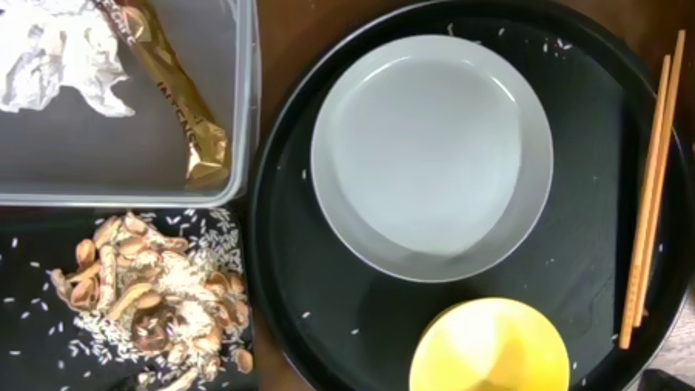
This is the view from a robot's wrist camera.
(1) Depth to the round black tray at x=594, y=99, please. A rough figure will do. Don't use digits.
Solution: sixteen inches
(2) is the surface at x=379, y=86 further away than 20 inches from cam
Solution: no
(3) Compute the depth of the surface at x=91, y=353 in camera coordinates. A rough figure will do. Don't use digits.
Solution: fifteen inches
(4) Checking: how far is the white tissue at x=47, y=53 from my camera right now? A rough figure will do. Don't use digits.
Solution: fourteen inches
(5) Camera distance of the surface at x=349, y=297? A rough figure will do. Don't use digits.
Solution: sixteen inches
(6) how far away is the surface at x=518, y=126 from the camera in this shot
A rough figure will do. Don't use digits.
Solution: fifteen inches
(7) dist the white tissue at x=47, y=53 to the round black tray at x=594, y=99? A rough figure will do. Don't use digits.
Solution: sixteen inches
